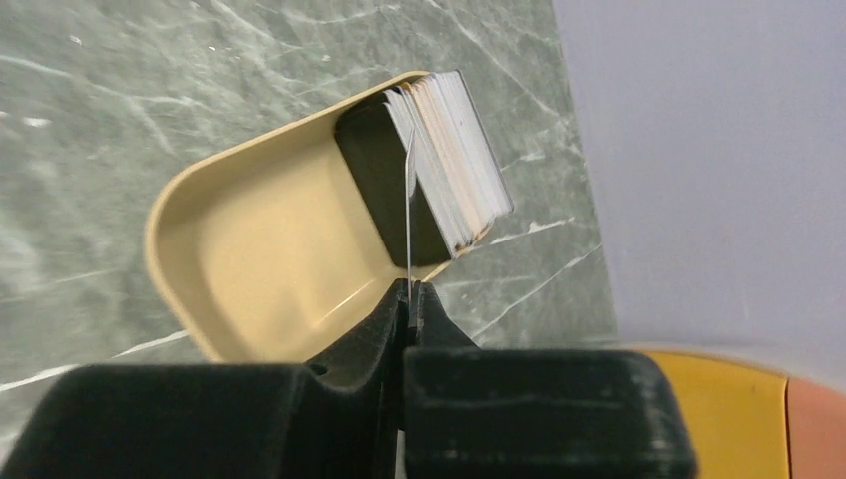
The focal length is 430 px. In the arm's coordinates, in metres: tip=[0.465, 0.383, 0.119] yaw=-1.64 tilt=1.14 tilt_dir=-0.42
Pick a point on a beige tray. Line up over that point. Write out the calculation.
Beige tray: at (271, 268)
Going straight down, the gripper lands at: (303, 295)
Offset right in the picture ≈ -0.017 m
Offset up in the picture ≈ 0.013 m
Picture right, in the arm's axes = (cos(yaw), sin(yaw)) = (cos(-1.64), sin(-1.64)) = (-0.069, -0.998)
Picture up, in the arm's axes = (-sin(yaw), cos(yaw)) = (0.998, -0.069)
Move = offset right * picture right + offset up * picture up = -0.017 * (-0.069, -0.998) + 0.013 * (0.998, -0.069) = (0.014, 0.016) m
Goal = tip + move = (0.465, 0.383) + (0.014, 0.016) = (0.479, 0.399) m
Distance to move = sqrt(0.014^2 + 0.016^2) = 0.021 m
Lined up before moving (within 0.02 m)? 0.021 >= 0.02, so no
